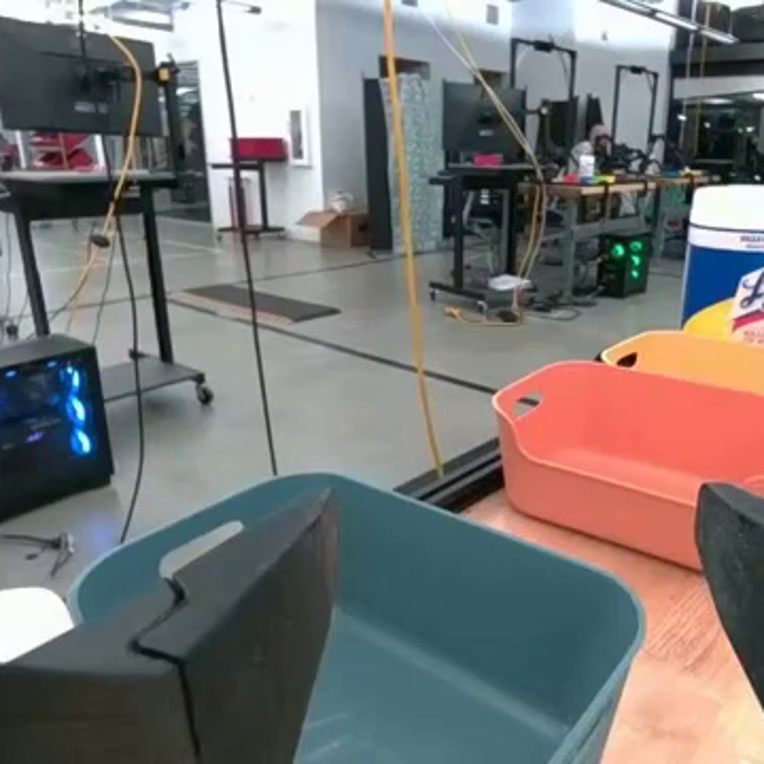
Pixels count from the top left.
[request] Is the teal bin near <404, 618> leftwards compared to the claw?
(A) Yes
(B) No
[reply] A
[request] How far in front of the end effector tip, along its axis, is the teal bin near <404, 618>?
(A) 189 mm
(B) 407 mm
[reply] A
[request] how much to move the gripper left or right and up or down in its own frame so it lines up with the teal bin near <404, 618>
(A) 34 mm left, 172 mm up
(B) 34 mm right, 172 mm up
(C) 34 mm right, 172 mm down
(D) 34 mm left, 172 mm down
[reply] D
